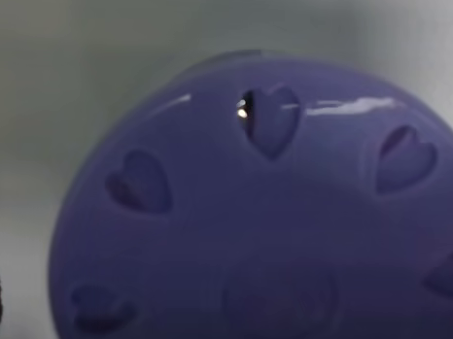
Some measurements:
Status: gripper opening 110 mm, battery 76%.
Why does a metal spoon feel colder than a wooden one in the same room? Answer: Metal conducts heat away from your hand faster than wood does.
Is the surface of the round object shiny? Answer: Yes, light is reflecting off its glossy surface.
in gripper frame, up/down to the purple lid at pixel (278, 224) in cm? Reply in plain English. Answer: Nudge it 2.6 cm up.
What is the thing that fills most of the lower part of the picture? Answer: A round purple object with heart shapes
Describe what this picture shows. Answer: A blurry close-up shows a round, glossy purple object with heart shapes around its edge, against a plain greyish background.
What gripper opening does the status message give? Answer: 110 mm
